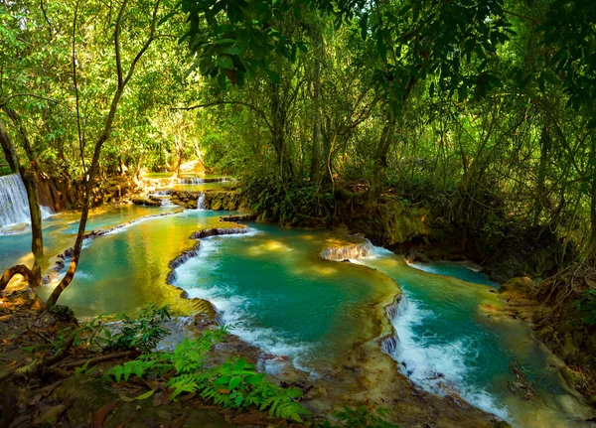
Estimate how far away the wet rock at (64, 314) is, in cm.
452.0
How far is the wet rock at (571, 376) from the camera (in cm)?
482.8
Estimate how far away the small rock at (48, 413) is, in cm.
212.5
